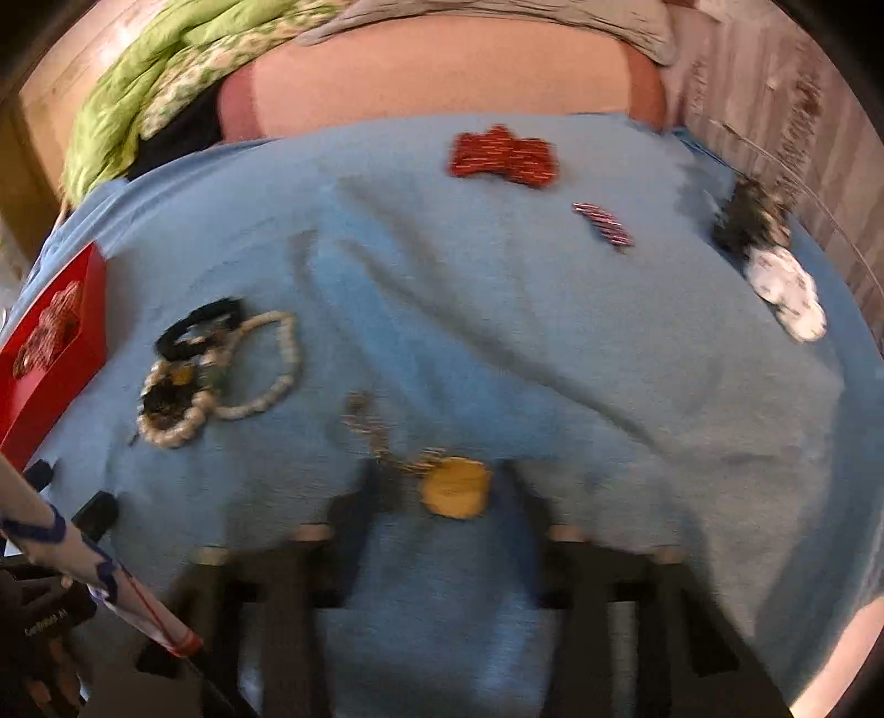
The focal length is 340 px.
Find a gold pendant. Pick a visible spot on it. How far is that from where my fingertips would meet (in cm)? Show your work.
Where the fingertips would meet: at (438, 474), depth ≈ 12.9 cm
Gold pendant: at (456, 488), depth ≈ 11.8 cm
Forward = object depth - fingertip depth = 11.8 - 12.9 = -1.1 cm
Right of the fingertips ≈ 0.6 cm
Down from the fingertips ≈ 0.2 cm
Total distance = √(forward² + right² + down²) = √((-1.1)² + 0.6² + 0.2²) = 1.3 cm
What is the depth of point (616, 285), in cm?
17.3
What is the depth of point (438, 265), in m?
0.185
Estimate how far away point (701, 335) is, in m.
0.150
